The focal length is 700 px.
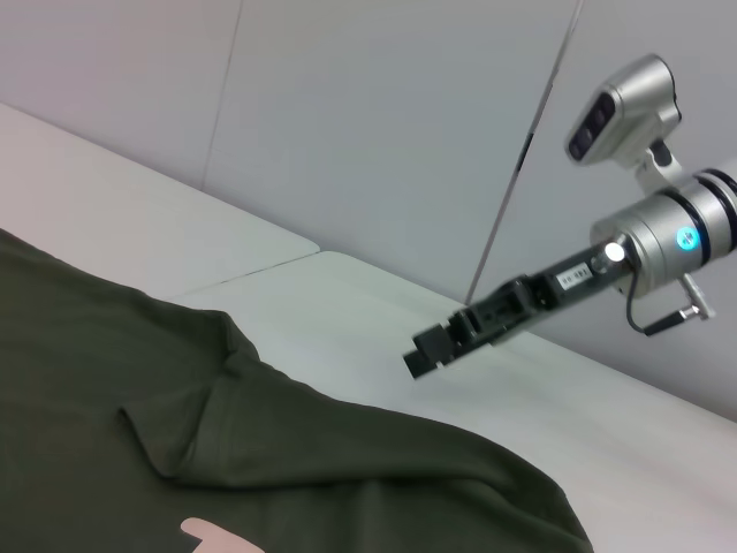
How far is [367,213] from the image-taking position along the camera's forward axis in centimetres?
84.9

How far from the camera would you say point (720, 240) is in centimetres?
46.3

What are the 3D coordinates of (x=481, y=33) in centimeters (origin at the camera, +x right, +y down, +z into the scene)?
(12.9, -26.5, 75.6)

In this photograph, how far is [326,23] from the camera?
0.82 metres

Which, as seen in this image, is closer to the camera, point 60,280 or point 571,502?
point 571,502

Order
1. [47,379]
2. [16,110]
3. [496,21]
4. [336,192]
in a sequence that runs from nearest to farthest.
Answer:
[47,379]
[496,21]
[336,192]
[16,110]

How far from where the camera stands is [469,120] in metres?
0.78

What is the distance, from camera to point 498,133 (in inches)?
30.24

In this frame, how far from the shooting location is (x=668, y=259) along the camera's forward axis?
461 millimetres

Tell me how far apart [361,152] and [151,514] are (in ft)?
1.87

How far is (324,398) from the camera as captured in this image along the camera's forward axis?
47.3 centimetres

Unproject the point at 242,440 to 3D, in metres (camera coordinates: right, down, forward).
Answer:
(-0.071, 0.096, 0.422)

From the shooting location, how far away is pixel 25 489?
13.27 inches

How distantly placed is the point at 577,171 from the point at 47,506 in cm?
59.6

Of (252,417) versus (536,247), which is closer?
(252,417)

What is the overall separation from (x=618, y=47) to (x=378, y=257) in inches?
13.55

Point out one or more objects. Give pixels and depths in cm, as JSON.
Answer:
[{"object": "shirt", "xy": [289, 485], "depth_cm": 39.6}, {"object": "grey wall", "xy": [380, 128], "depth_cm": 82.1}]

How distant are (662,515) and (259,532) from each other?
296 mm
